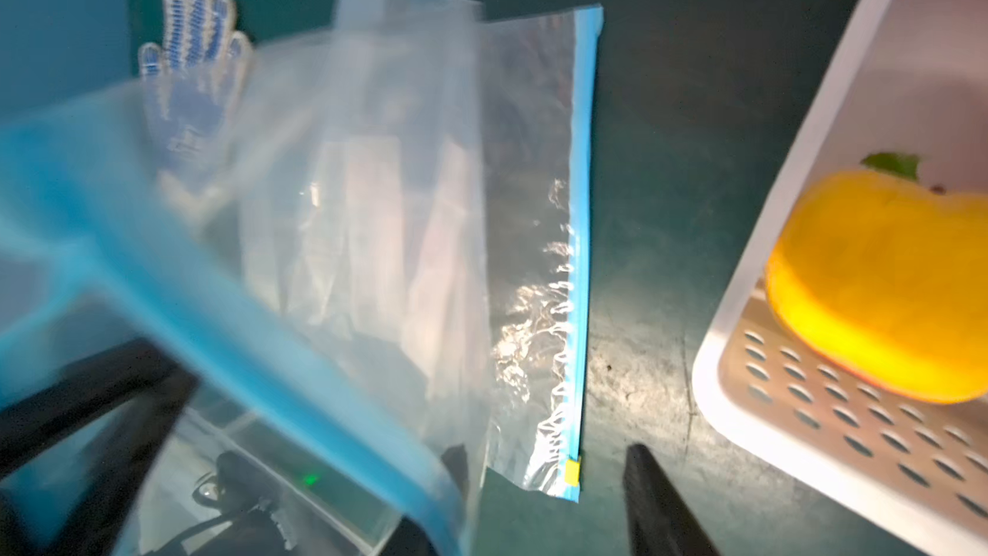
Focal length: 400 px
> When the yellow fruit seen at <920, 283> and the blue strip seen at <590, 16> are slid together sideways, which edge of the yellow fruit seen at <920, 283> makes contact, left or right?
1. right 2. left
2
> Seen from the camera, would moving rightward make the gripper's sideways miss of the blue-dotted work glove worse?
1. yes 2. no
1
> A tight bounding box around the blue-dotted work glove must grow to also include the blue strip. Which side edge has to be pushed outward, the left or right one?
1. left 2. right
2
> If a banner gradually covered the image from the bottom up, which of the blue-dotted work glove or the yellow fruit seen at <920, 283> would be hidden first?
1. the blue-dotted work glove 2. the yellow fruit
2
